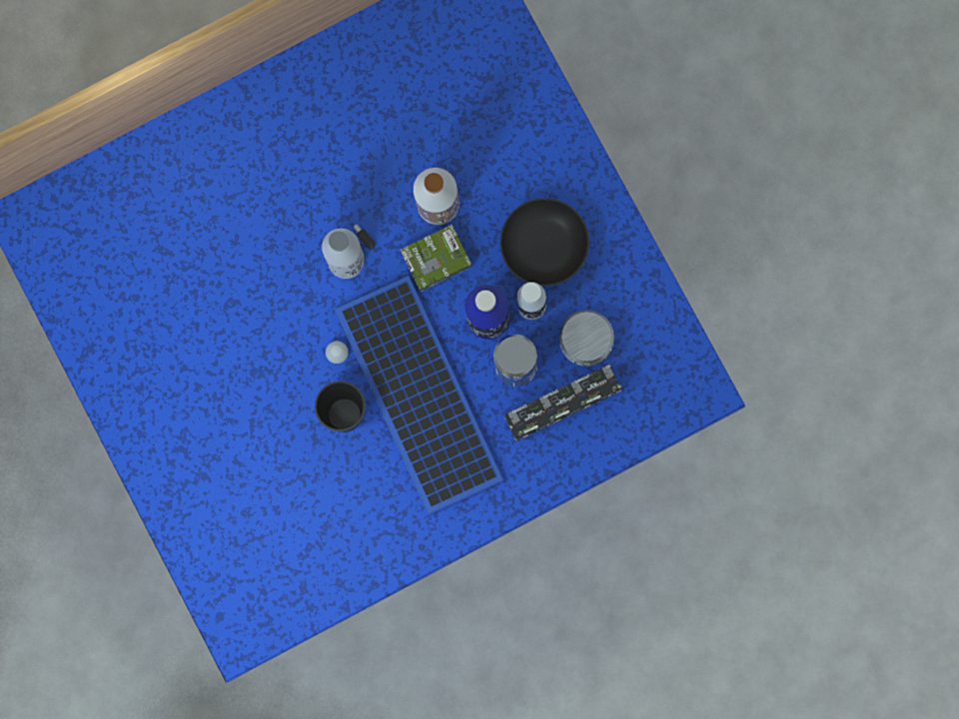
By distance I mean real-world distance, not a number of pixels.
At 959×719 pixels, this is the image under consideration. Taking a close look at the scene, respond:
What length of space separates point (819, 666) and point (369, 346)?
3.737ft

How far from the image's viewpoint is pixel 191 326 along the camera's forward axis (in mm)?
5126

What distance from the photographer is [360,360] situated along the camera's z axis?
5096mm

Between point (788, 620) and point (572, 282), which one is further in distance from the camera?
point (788, 620)

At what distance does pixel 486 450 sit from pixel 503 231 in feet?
1.14

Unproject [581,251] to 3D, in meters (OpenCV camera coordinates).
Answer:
(0.161, -0.170, 5.105)

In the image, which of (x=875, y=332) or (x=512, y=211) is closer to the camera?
(x=512, y=211)

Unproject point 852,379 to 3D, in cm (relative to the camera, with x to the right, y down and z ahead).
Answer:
(66.5, 3.7, 579.0)

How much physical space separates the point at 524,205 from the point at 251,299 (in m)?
0.46

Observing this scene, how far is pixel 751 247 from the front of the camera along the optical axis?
5828 millimetres

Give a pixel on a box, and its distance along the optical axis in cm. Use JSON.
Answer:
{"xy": [562, 402], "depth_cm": 504.7}

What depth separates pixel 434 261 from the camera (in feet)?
16.74

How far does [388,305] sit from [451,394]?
6.85 inches

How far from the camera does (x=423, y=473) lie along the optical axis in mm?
5066

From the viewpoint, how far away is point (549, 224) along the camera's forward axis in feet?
16.83

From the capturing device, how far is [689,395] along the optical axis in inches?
200.34

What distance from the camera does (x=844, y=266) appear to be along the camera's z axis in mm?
5819

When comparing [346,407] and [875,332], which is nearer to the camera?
[346,407]

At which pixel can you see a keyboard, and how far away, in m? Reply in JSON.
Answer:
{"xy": [419, 394], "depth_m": 5.086}
